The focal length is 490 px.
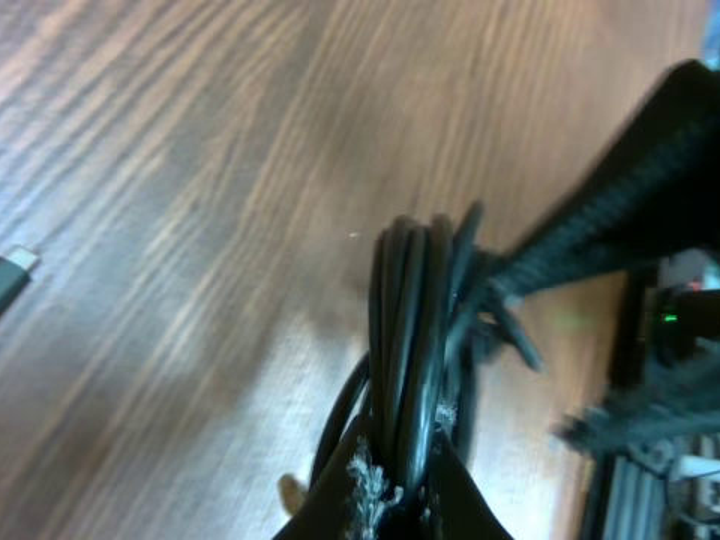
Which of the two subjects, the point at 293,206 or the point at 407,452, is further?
the point at 293,206

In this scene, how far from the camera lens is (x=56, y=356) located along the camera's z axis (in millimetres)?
172

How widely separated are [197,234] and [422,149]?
0.429ft

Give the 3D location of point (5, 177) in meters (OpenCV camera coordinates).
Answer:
(-0.116, -0.030, 0.171)

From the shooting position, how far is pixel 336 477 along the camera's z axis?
0.224 ft

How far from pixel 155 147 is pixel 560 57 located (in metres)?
0.29

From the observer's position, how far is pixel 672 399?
0.338ft

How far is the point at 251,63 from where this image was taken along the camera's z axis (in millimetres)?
221

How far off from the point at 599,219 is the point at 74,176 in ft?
0.58

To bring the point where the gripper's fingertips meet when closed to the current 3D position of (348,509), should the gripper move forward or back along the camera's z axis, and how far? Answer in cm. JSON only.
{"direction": "back", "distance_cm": 3.4}

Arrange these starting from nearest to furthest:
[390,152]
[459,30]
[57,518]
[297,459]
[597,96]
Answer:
[57,518]
[297,459]
[390,152]
[459,30]
[597,96]

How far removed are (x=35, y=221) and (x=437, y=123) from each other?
7.70 inches

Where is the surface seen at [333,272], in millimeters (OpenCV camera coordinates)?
(-12, 1, 230)

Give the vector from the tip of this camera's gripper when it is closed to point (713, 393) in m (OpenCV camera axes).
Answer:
(0.070, -0.006, 0.006)

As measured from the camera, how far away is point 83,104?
0.18 meters

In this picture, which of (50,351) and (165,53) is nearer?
(50,351)

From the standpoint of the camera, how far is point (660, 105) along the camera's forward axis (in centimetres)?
12.2

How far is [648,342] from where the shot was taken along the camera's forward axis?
325 millimetres

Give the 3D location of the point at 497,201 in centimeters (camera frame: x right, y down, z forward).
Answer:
(8.5, -4.2, 29.5)

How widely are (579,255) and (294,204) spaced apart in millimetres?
128

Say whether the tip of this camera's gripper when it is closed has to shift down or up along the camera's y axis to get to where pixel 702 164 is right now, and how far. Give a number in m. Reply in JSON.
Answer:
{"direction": "up", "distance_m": 0.063}

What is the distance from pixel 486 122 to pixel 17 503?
0.931 feet

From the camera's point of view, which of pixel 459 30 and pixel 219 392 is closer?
pixel 219 392

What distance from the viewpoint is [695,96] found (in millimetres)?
117

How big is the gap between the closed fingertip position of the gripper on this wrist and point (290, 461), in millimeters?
129

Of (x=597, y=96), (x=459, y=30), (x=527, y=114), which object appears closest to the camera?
(x=459, y=30)

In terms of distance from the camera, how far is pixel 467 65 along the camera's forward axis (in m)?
0.29
